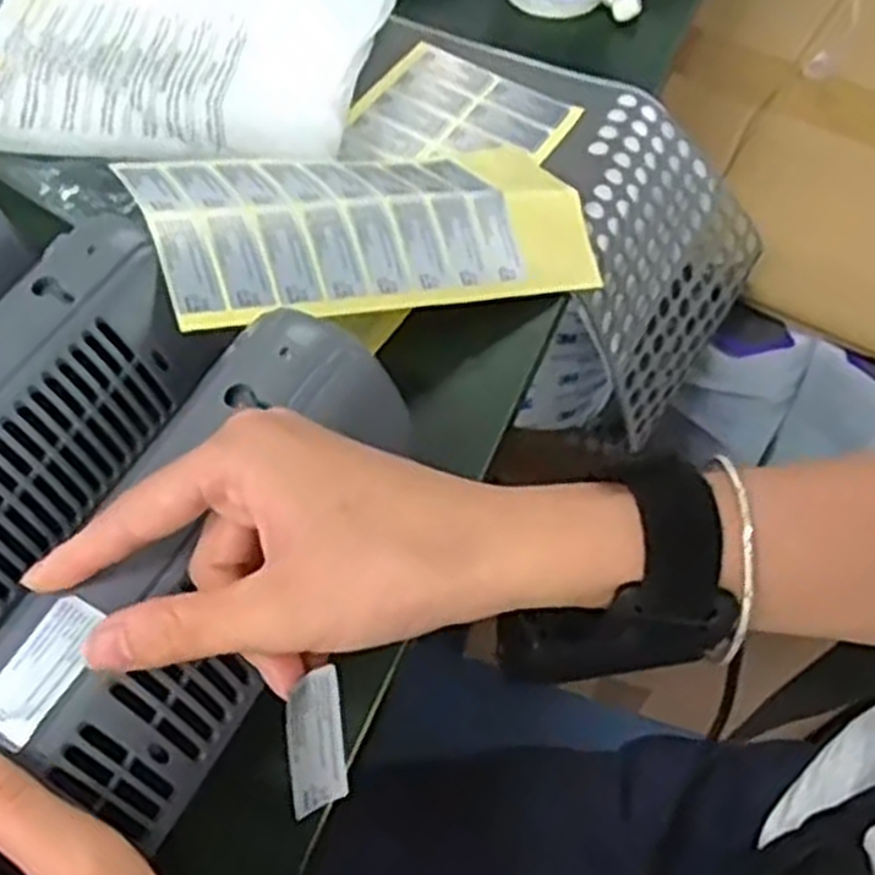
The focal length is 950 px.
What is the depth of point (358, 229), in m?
0.412
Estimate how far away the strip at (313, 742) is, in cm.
28.3
